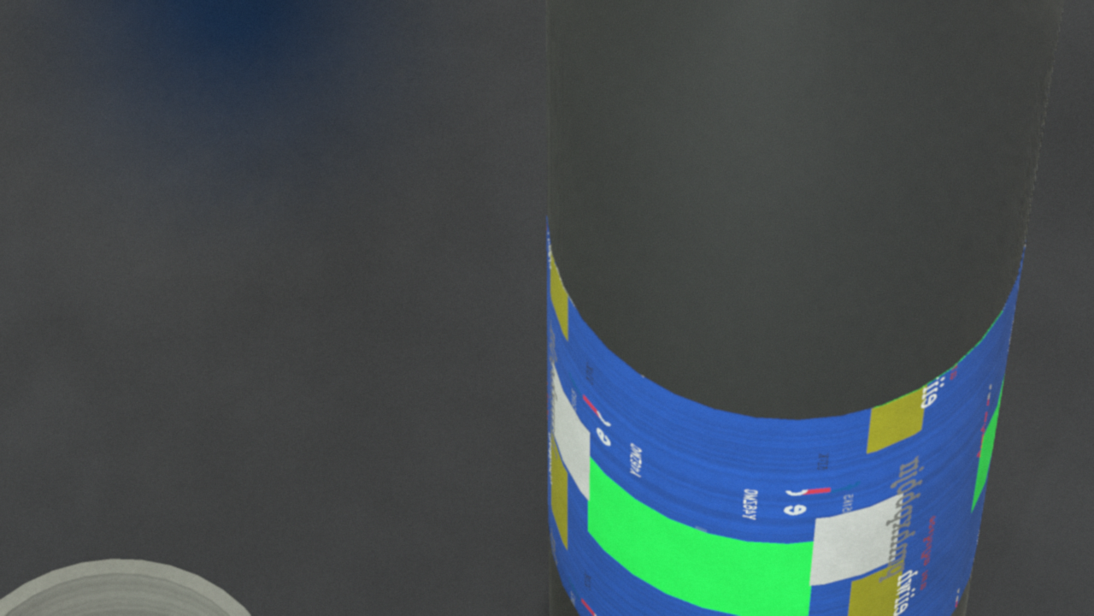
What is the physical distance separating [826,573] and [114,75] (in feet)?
0.834

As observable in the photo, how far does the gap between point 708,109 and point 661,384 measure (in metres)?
0.086

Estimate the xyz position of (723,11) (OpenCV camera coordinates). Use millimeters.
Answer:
(29, -48, 740)

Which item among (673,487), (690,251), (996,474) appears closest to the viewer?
(690,251)

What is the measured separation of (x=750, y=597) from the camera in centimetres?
87.6

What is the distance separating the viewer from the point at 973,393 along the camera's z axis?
84.2 cm

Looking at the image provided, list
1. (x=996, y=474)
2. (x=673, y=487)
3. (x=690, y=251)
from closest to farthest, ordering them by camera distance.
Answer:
(x=690, y=251), (x=673, y=487), (x=996, y=474)

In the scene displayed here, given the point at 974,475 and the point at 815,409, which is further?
the point at 974,475

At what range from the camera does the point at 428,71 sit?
3.430 ft

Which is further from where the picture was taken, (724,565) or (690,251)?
(724,565)

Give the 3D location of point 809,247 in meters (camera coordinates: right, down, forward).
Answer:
(0.044, -0.010, 0.769)

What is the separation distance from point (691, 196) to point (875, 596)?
147 millimetres

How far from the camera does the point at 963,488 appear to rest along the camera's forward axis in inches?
34.50

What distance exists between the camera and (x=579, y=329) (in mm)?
834

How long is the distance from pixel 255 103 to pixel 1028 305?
18.1 cm

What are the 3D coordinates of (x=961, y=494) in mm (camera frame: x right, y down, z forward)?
(80, 36, 878)

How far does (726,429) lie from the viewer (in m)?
0.824

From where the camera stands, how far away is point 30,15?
3.457ft

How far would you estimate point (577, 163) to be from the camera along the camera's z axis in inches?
31.07

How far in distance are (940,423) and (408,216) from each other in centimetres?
21.7

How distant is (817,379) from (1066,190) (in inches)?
9.27

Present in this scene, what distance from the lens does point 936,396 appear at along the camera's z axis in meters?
0.828
